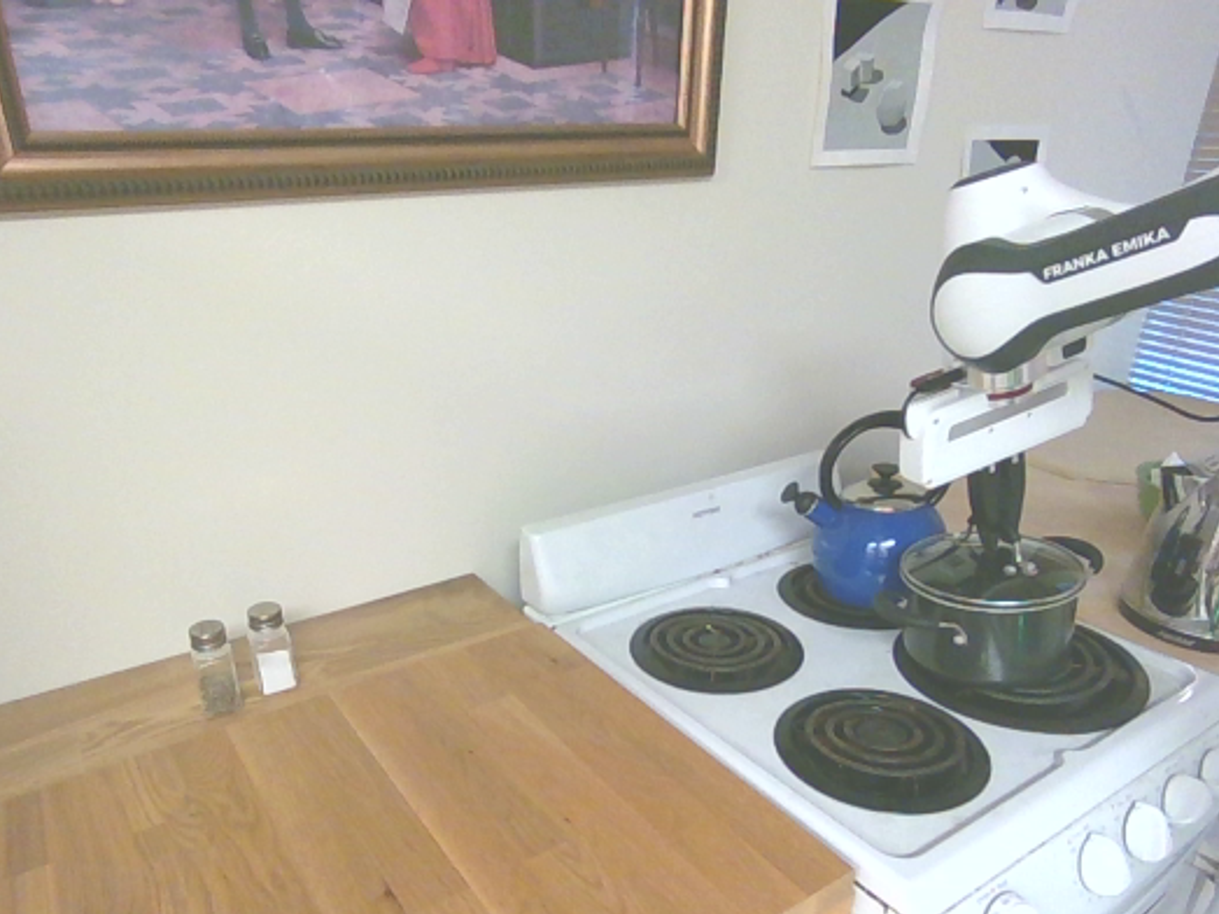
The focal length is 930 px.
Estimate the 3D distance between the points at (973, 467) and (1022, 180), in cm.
24.2
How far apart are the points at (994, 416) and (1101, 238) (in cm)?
26.4
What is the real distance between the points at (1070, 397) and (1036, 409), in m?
0.040
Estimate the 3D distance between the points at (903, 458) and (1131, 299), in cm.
27.0
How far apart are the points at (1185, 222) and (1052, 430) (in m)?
0.339
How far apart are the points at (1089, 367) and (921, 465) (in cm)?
18.3
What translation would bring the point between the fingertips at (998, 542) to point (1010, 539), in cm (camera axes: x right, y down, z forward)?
0.6, -0.2, -1.1
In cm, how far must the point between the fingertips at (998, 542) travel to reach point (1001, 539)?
1.7
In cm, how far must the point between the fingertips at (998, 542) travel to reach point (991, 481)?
7.7
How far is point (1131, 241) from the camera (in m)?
0.570
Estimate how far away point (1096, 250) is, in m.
0.589
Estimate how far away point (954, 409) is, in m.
0.812
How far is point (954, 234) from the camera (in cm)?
76.5
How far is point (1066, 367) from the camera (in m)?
0.827
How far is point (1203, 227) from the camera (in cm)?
53.8
